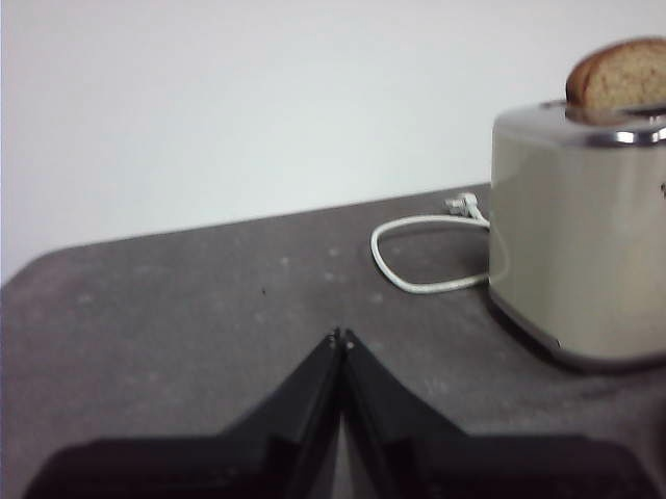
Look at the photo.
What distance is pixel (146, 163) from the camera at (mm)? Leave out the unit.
724
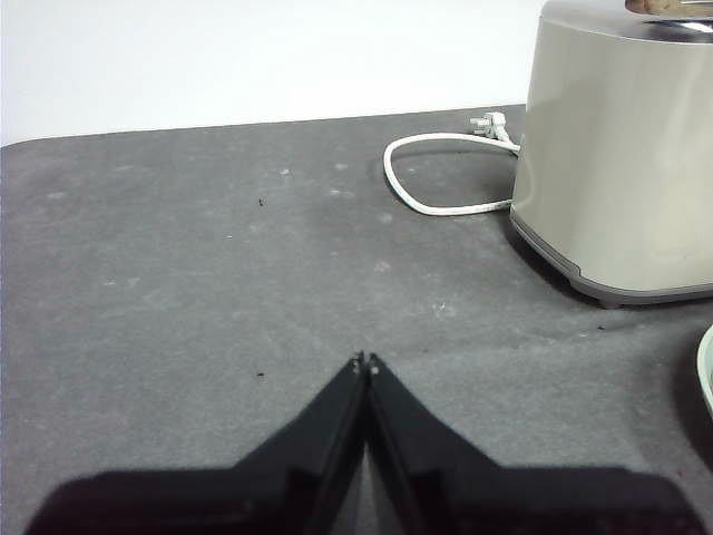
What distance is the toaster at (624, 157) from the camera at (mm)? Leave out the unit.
292
